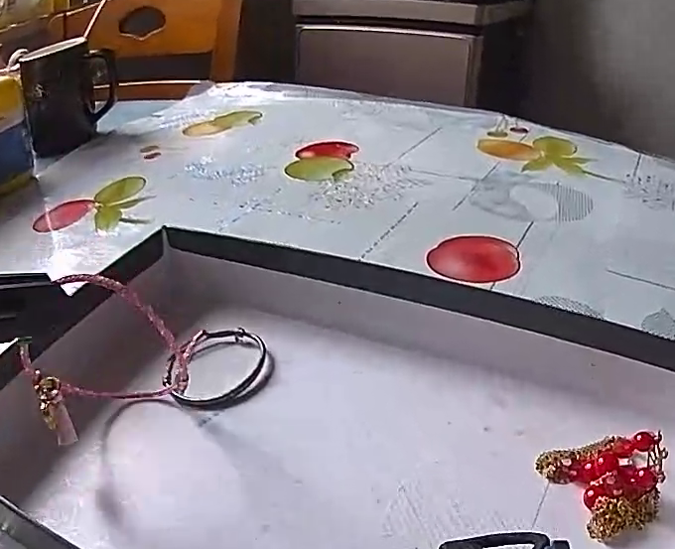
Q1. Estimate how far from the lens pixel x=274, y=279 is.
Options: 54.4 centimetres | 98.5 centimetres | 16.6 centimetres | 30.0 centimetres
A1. 30.0 centimetres

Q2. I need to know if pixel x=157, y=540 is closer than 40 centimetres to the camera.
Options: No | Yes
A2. Yes

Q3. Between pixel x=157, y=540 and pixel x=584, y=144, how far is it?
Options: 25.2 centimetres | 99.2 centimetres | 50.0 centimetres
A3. 50.0 centimetres

